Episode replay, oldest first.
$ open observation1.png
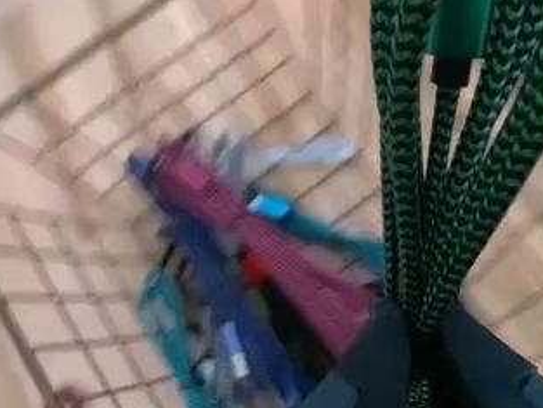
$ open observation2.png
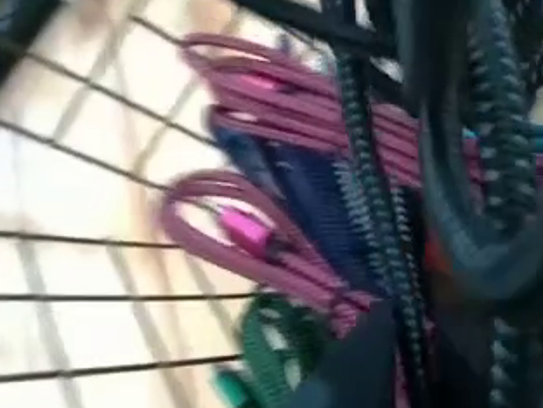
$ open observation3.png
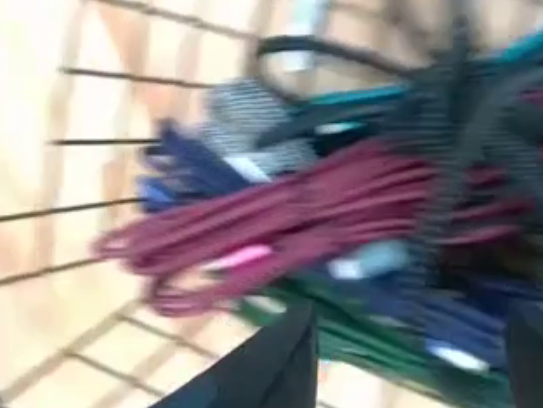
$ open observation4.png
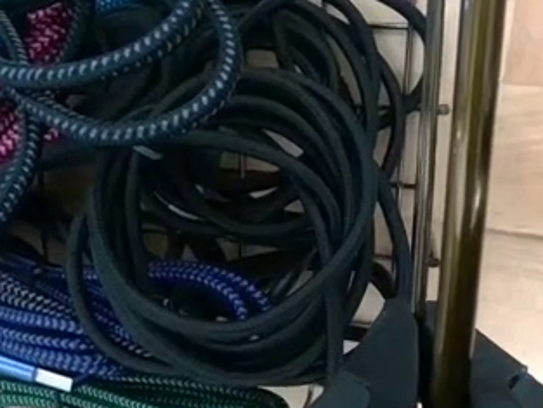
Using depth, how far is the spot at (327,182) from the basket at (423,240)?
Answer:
roughly 0.040 m
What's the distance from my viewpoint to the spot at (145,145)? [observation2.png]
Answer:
roughly 0.347 m
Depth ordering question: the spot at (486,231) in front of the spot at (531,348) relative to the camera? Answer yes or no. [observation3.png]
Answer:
no
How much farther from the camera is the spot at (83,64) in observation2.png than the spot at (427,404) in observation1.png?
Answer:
0.338 m
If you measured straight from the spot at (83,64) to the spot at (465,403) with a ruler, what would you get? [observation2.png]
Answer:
roughly 0.407 m
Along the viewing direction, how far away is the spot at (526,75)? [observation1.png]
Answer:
roughly 0.076 m
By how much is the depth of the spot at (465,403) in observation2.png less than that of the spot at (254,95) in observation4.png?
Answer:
0.082 m
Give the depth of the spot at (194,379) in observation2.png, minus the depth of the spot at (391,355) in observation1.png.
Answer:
0.183 m
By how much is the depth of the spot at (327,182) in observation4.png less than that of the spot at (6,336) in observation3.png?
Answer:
0.211 m
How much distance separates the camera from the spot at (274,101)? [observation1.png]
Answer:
roughly 0.406 m
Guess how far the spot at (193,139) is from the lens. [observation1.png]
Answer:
roughly 0.412 m
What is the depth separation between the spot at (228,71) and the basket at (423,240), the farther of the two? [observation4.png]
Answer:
roughly 0.038 m
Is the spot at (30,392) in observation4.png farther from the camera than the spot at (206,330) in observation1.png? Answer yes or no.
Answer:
no
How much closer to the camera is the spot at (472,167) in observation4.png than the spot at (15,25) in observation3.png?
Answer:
0.262 m
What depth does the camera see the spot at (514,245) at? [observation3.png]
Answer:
roughly 0.181 m
